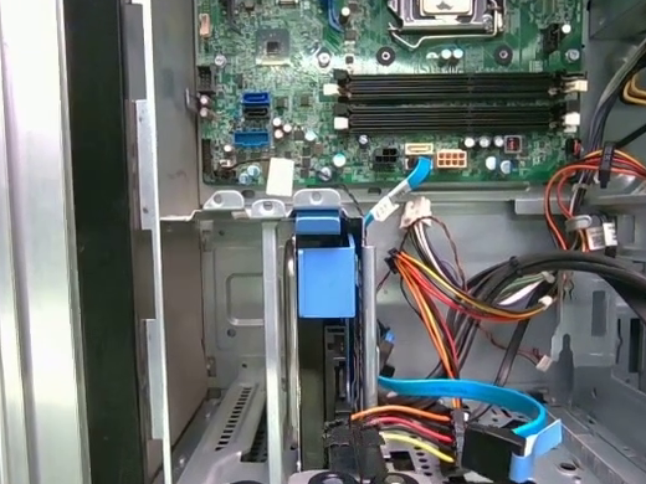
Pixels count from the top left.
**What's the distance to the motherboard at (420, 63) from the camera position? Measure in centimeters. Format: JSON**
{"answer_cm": 31.8}

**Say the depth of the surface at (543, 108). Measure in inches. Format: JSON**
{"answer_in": 12.3}

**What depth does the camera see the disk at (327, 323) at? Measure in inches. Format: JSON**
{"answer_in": 7.4}

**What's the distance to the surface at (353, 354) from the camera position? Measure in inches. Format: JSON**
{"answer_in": 7.6}

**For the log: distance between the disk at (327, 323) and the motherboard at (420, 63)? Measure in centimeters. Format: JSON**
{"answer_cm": 20.4}

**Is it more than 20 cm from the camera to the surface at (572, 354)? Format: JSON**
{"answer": true}

